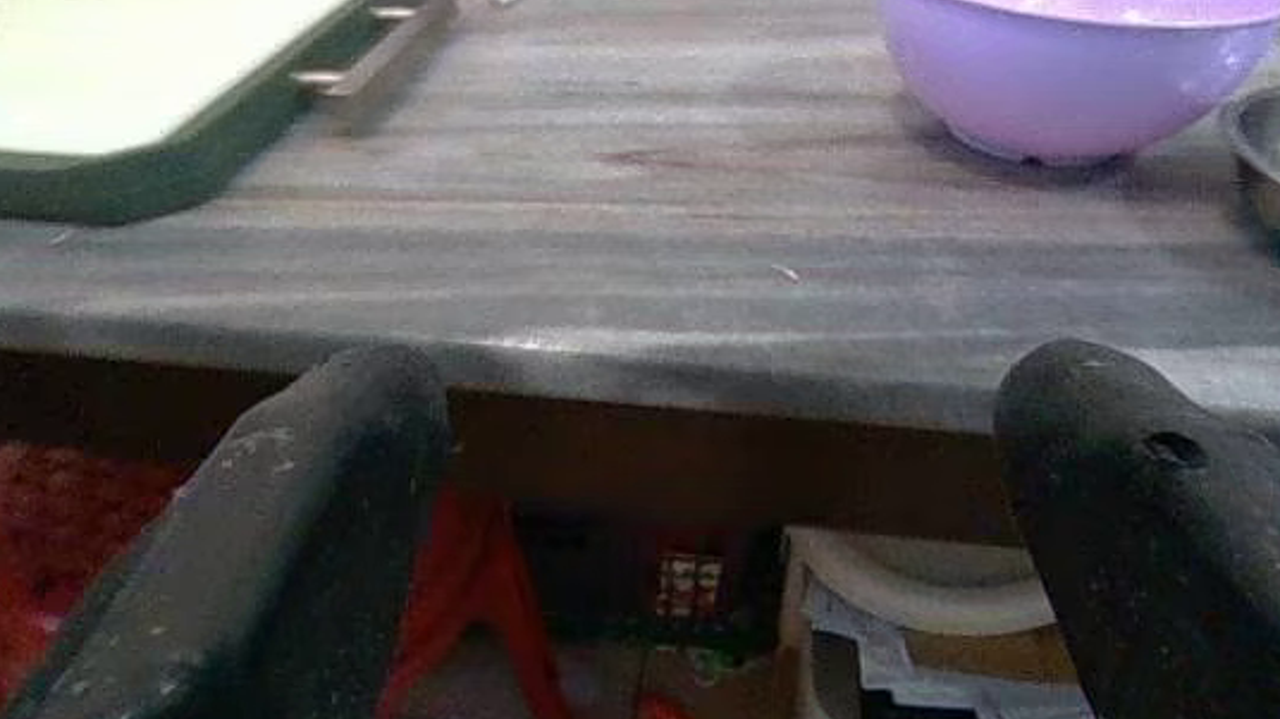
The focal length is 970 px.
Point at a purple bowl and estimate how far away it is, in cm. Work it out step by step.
Location: (1085, 32)
Opposite edges: (886, 34), (1263, 58)
Span in the image = sqrt((1263 - 886)**2 + (58 - 34)**2) = 378 px
Real span ~ 11.0 cm
Distance = focal length * real span / span in the image = 970 * 11.0 / 378 = 28.2 cm
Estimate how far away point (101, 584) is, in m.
0.062
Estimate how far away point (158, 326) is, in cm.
24.1
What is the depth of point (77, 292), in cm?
24.8
